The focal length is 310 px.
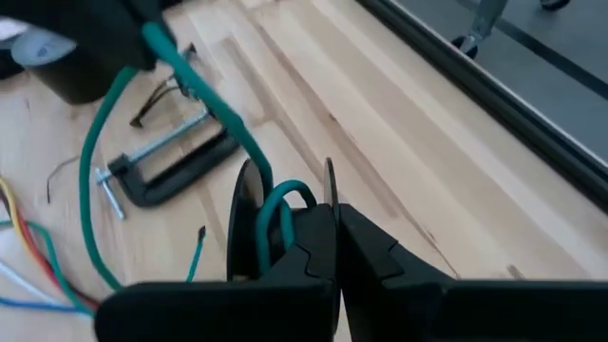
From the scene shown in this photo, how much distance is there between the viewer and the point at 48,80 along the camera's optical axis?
1.287 feet

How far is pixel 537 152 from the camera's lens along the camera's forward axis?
29.9 cm

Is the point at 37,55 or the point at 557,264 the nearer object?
the point at 557,264

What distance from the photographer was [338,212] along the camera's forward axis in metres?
0.094

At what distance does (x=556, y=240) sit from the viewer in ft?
0.854

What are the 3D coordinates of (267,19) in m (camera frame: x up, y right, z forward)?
(0.229, -0.055, 0.469)

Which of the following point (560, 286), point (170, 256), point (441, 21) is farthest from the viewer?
point (441, 21)

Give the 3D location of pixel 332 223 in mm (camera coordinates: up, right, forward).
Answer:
(-15, 8, 86)

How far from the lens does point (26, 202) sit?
1.183ft

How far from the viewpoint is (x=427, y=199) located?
29.5 centimetres

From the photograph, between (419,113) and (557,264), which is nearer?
(557,264)

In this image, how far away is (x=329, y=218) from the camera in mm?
89

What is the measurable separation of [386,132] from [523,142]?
0.445 feet

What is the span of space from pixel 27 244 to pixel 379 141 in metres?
0.389

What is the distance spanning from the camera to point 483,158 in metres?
0.307

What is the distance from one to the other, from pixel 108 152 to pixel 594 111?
5.295ft

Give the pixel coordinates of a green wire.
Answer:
[204,99]

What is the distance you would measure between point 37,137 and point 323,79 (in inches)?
15.50
